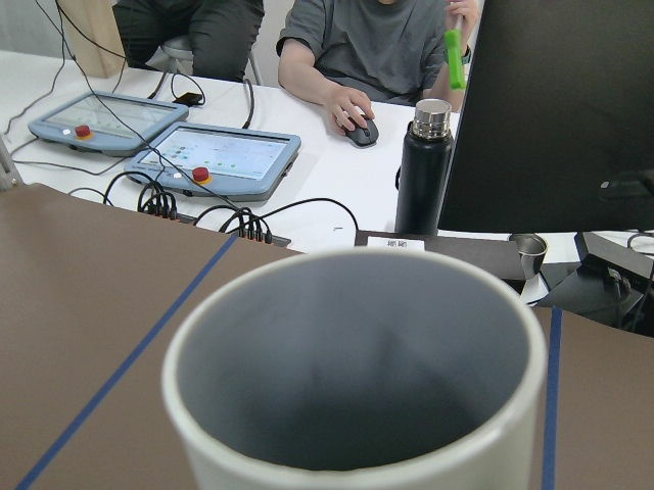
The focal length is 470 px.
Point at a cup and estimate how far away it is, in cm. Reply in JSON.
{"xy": [358, 368], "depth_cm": 15.2}
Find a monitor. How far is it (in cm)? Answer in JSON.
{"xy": [553, 155], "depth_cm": 50.3}
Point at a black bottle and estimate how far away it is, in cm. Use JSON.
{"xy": [427, 140], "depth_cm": 65.2}
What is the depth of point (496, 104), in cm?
46.3
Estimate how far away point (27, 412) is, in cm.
43.6
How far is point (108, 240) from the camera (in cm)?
62.5
